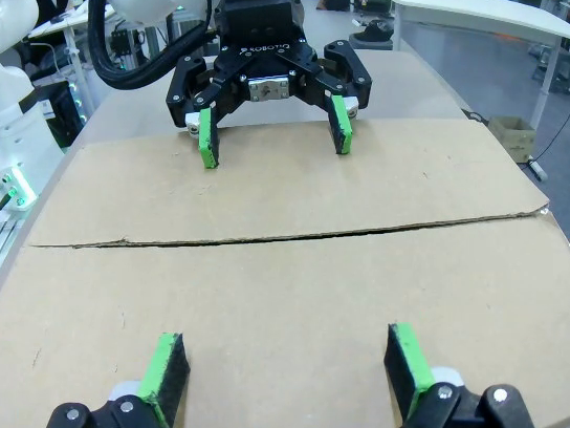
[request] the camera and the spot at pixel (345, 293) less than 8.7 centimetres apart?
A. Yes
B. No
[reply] B.
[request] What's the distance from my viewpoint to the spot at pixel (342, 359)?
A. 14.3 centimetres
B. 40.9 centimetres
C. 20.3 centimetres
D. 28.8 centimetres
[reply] A.
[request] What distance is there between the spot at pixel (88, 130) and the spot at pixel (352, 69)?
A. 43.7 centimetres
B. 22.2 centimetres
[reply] A.
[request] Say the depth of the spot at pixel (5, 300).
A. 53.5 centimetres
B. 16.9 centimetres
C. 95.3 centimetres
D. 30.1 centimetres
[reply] B.
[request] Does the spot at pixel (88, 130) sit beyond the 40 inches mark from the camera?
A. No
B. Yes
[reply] A.
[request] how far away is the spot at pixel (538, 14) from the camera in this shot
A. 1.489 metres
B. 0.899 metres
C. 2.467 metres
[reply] A.
